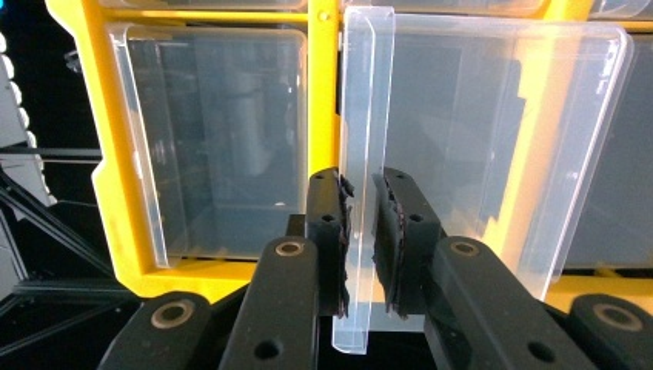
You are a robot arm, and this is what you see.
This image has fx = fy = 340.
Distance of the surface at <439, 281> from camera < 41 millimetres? no
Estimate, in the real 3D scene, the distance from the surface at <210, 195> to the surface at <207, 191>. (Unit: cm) My estimate is 0.2 centimetres.
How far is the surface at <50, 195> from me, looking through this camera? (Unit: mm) Approximately 1956 millimetres.
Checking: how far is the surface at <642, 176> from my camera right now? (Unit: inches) Roughly 6.0 inches from the viewpoint.
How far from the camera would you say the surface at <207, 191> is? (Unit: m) Estimated at 0.171 metres.
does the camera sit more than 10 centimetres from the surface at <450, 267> no
